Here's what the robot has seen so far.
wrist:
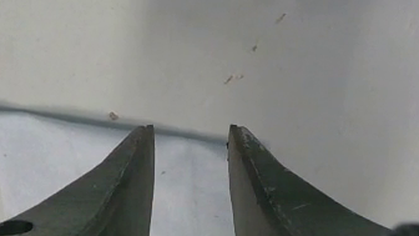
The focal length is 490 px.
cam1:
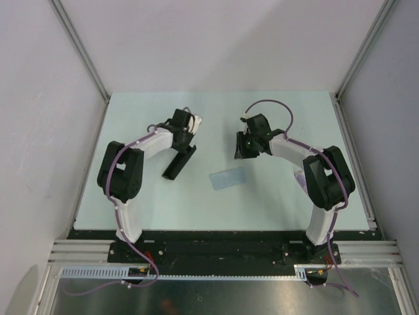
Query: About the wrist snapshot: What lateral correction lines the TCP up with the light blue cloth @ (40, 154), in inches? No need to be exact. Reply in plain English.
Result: In the left-right direction, the light blue cloth @ (40, 154) is displaced from the claw by 3 inches to the left.
